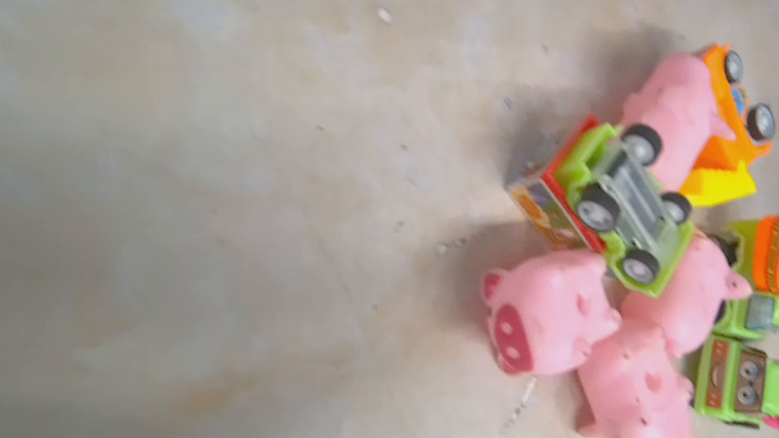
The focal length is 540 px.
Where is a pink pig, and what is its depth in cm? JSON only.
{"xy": [552, 314], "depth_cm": 14.1}
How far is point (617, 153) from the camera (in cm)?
15.4
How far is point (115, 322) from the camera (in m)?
0.111
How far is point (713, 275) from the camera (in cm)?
18.2
